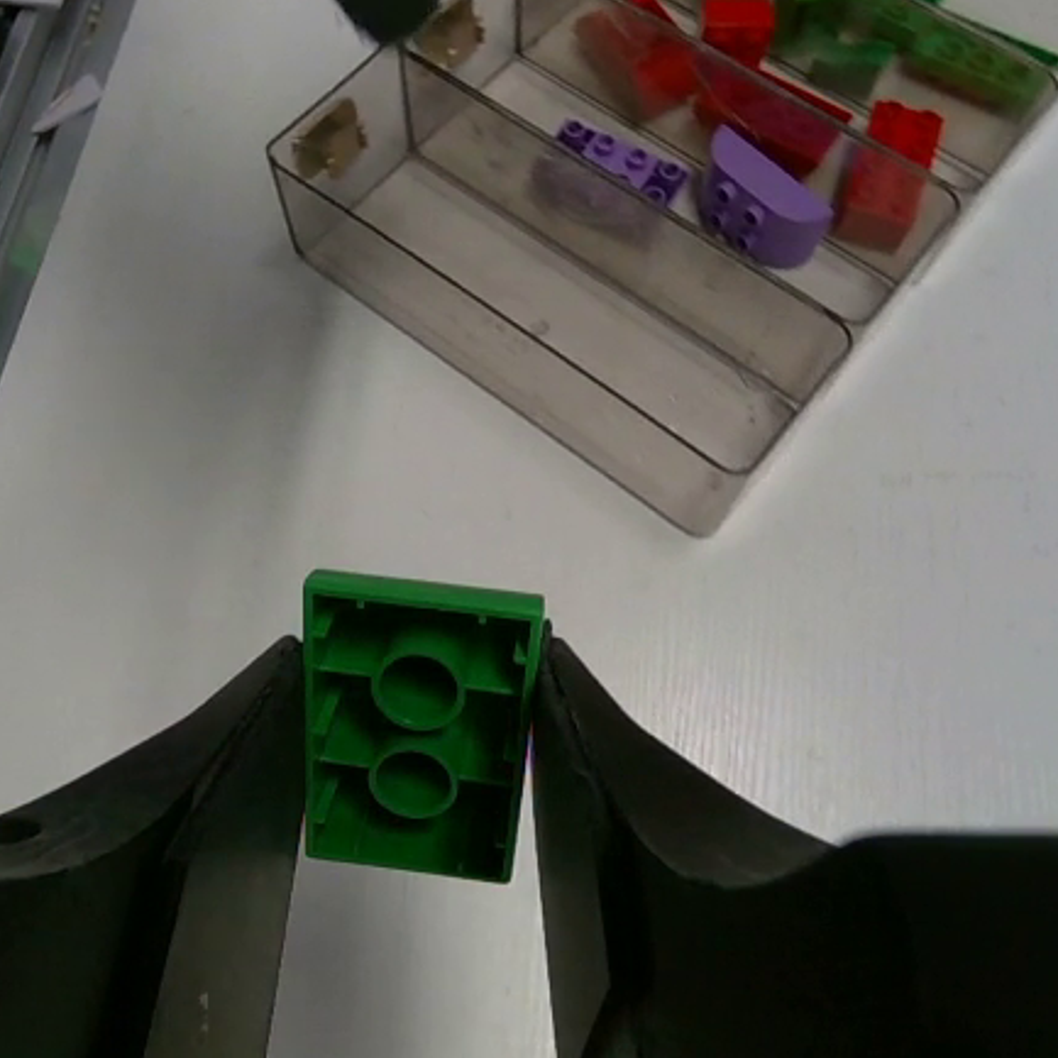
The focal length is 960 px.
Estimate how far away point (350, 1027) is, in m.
0.32
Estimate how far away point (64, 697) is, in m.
0.37
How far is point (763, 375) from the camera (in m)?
0.40
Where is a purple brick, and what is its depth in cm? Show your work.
Position in the image: (758, 208)
Edges: (708, 171), (812, 248)
Apparent span = √((812 − 708)² + (248 − 171)²) = 129 px
True span ≈ 5.6 cm
Depth = focal length × true span ÷ apparent span = 960 × 5.6 ÷ 129 = 41.7 cm
